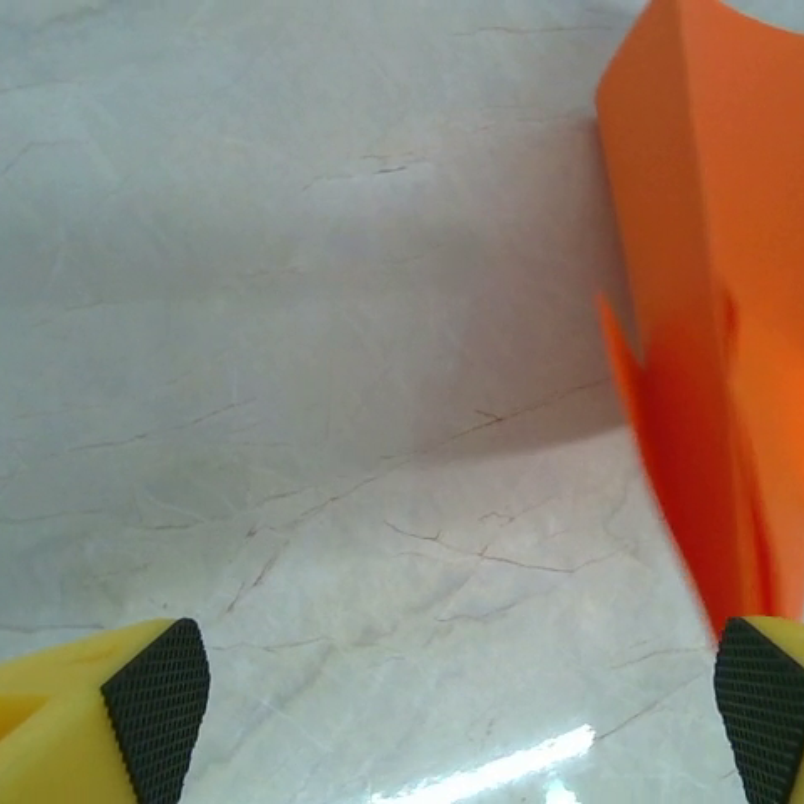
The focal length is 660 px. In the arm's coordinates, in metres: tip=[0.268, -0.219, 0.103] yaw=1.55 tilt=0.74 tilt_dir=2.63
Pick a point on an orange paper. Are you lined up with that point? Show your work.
Orange paper: at (756, 205)
Where the gripper would land if lowered straight down: (328, 597)
Error right in the image ≈ 0.098 m
Error up in the image ≈ 0.101 m
Image right, in the arm's axes = (cos(yaw), sin(yaw)) = (cos(1.55), sin(1.55)) = (0.021, 1.000)
Image up, in the arm's axes = (-sin(yaw), cos(yaw)) = (-1.000, 0.021)
Move = error right × image right + error up × image up = 0.098 × (0.021, 1.000) + 0.101 × (-1.000, 0.021) = (-0.099, 0.100) m
Goal = tip + move = (0.268, -0.219) + (-0.099, 0.100) = (0.169, -0.119) m
Distance to move = √((-0.099)² + 0.100²) = 0.141 m
Lined up (within 0.02 m)? 0.141 ≥ 0.02, so no
